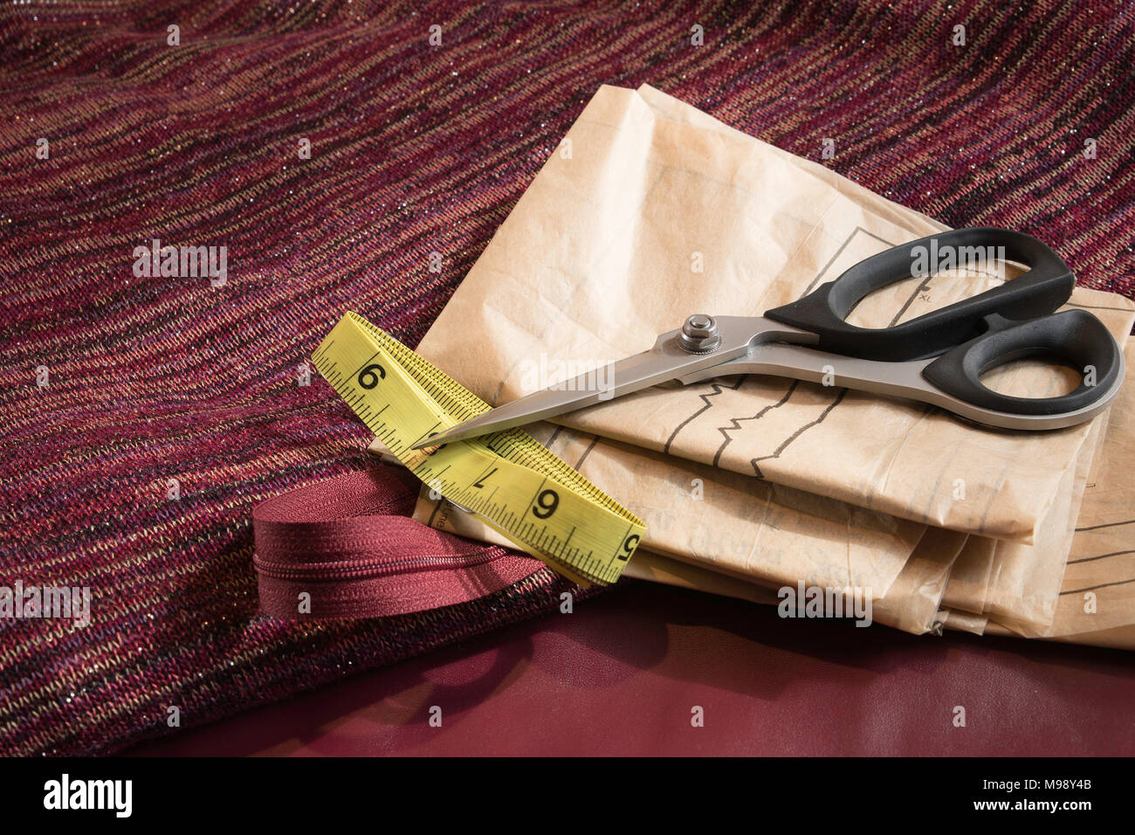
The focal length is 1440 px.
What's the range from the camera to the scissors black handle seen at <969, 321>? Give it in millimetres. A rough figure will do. approx. 474mm
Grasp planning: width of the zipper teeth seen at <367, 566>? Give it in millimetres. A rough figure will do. approx. 4mm
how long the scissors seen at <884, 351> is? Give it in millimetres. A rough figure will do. approx. 231mm
